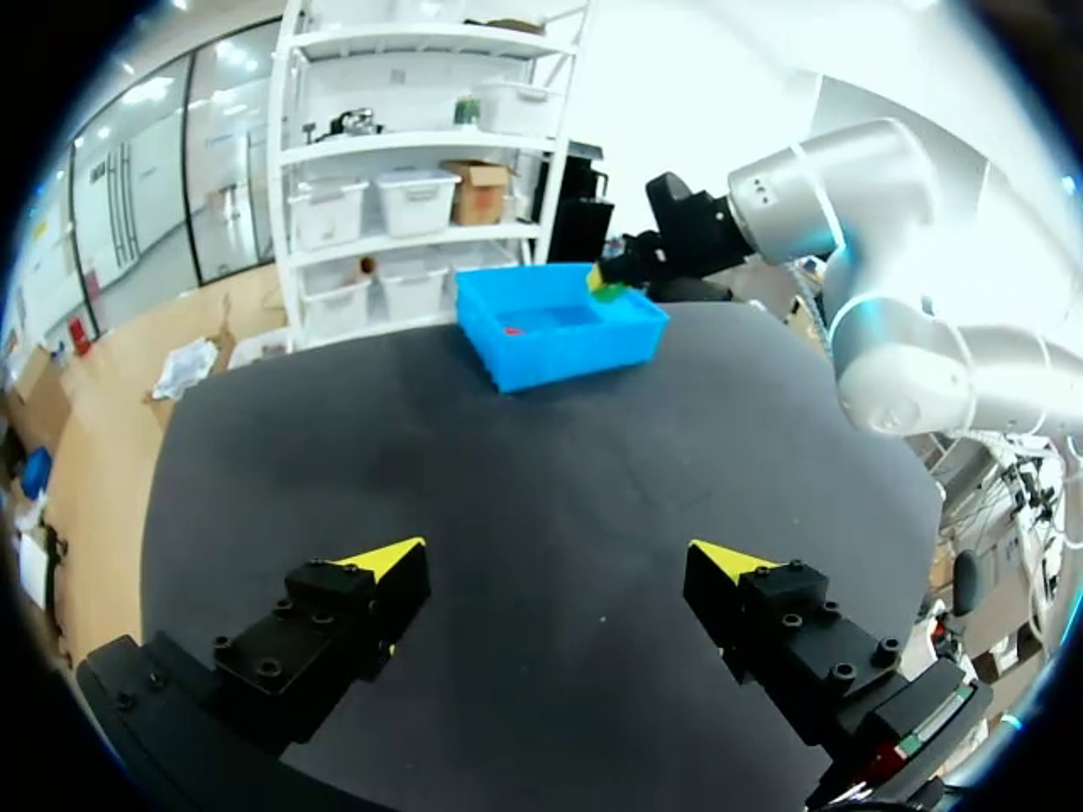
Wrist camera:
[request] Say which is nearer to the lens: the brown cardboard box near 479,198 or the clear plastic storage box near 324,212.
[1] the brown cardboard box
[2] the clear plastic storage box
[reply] 2
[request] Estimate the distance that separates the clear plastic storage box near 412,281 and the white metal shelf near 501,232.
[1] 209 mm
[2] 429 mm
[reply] 2
